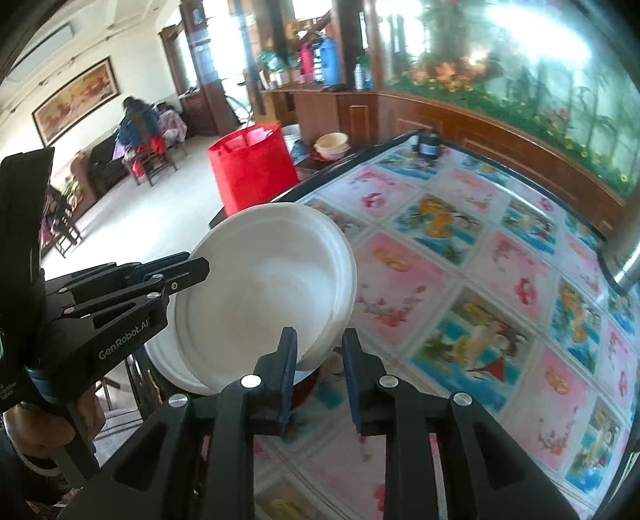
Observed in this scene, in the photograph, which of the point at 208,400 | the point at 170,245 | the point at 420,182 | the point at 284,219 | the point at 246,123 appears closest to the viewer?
the point at 208,400

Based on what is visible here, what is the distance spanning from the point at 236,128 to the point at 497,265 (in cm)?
396.1

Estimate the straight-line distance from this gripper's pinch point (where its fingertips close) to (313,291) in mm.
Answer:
40

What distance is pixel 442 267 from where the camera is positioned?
0.30 metres

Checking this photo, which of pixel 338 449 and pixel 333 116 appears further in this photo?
pixel 333 116

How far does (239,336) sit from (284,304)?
4.0 centimetres

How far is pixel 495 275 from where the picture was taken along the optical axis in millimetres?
280

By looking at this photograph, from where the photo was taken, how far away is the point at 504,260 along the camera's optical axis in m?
0.29

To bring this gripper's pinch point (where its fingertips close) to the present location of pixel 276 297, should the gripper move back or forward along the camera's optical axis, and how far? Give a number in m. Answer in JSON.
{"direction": "forward", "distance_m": 0.045}

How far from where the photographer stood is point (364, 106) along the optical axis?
1.22 m

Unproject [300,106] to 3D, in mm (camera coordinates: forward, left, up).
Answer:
(1431, 122, 1132)

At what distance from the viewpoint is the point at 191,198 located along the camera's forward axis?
203.0 cm

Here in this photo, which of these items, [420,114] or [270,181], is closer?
[270,181]

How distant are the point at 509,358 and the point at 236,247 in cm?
30.9

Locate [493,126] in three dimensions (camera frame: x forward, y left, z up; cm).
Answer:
(79.4, -82.6, 68.2)

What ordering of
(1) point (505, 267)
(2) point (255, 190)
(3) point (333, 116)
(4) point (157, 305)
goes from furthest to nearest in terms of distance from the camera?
(3) point (333, 116) > (2) point (255, 190) > (1) point (505, 267) > (4) point (157, 305)

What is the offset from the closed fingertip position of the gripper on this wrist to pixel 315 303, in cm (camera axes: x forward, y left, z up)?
(2.7, 0.3, 1.5)

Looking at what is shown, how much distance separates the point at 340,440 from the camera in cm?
19.2

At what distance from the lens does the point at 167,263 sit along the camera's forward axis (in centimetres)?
15.9

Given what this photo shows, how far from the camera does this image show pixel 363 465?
0.17 metres

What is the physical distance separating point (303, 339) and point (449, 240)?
0.29 metres

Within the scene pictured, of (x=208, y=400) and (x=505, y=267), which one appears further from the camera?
(x=505, y=267)

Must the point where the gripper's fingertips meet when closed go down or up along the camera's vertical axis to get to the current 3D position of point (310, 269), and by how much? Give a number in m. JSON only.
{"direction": "up", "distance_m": 0.038}

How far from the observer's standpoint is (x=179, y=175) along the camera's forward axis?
2470 mm

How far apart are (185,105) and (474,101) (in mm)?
4482

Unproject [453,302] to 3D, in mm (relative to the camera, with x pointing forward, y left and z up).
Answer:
(267, -165, -38)

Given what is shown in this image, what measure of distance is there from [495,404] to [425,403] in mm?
211
